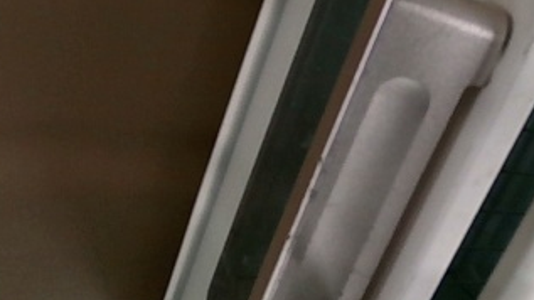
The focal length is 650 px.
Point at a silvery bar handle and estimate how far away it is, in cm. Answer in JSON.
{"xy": [428, 42], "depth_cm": 12.6}
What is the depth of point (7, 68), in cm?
26.9
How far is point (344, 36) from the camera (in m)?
0.233
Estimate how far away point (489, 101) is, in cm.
13.5
